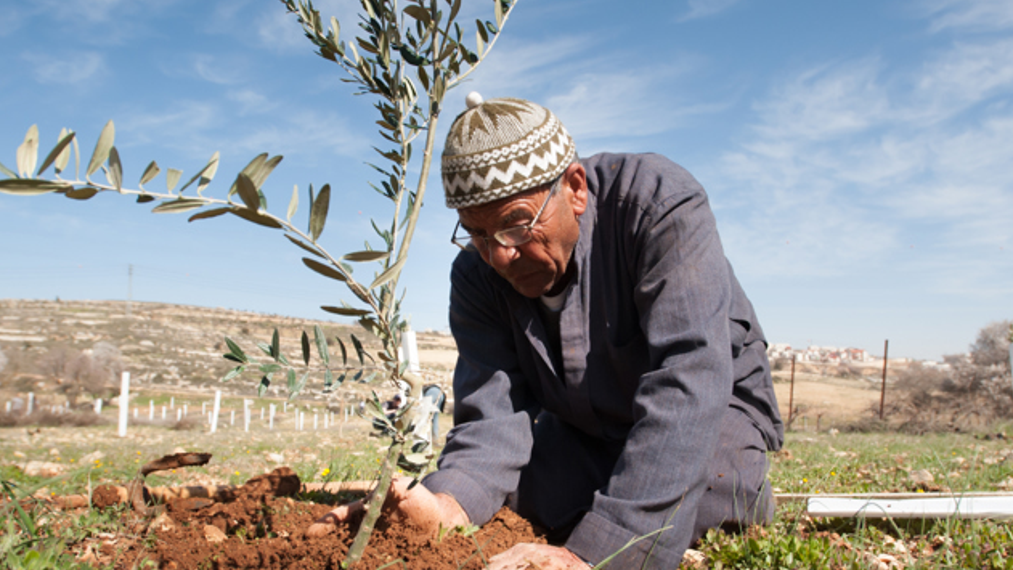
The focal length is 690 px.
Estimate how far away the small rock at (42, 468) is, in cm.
406.2
